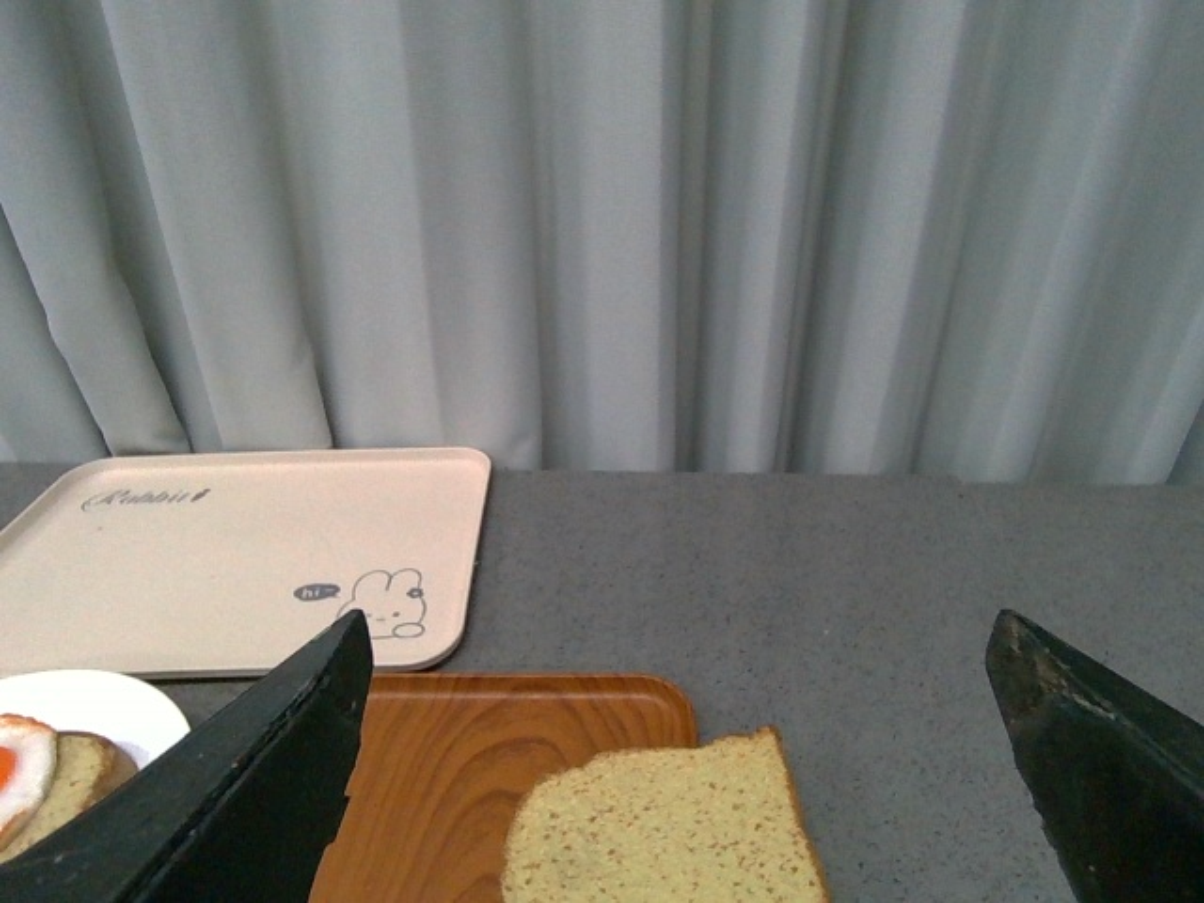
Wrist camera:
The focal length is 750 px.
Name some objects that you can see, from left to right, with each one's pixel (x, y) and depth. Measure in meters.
- bread slice: [91, 766]; 0.363 m
- white plate: [136, 715]; 0.418 m
- pink cutting board: [170, 565]; 0.570 m
- brown wooden tray: [444, 764]; 0.414 m
- bread slice: [719, 821]; 0.351 m
- gray curtain: [964, 239]; 0.613 m

